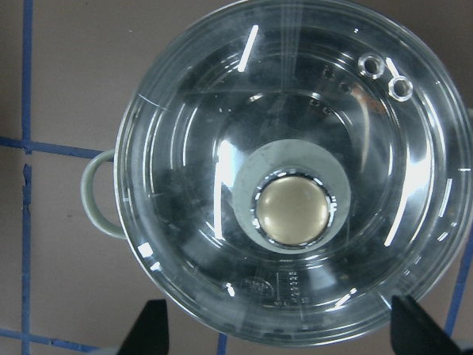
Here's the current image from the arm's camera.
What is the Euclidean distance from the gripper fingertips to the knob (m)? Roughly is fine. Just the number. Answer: 0.05
